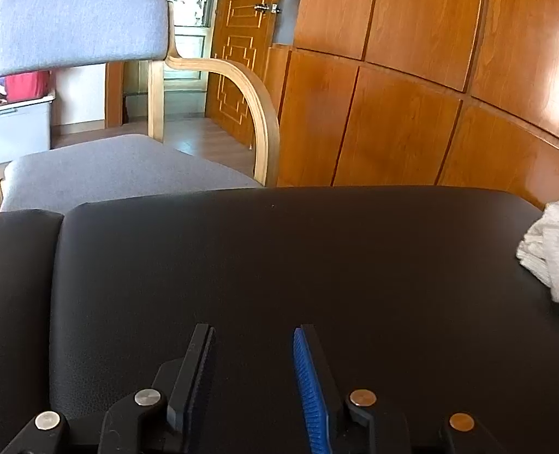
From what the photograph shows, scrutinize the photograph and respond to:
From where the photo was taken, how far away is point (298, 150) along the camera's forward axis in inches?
51.67

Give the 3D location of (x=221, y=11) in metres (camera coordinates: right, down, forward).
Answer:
(-0.409, -1.666, 2.175)

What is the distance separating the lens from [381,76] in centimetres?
92.3

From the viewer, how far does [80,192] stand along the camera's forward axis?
0.444 meters

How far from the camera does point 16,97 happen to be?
1293mm

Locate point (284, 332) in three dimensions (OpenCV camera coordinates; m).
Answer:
(0.003, 0.066, 0.203)

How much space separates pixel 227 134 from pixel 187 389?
2.385 m

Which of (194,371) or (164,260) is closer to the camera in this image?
(194,371)

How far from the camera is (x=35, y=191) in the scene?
430 mm

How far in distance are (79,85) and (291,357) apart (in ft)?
7.730

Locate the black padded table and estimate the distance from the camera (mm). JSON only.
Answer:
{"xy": [315, 256], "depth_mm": 280}

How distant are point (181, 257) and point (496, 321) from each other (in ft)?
0.904

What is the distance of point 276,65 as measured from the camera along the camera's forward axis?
52.33 inches

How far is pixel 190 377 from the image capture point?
8.3 centimetres

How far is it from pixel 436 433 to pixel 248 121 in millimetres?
2115

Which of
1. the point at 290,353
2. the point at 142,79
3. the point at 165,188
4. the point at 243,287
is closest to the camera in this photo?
the point at 290,353

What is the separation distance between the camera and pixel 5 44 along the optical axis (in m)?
0.415

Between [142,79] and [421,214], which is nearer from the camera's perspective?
[421,214]

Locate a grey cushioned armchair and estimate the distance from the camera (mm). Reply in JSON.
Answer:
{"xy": [70, 81], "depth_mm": 1765}
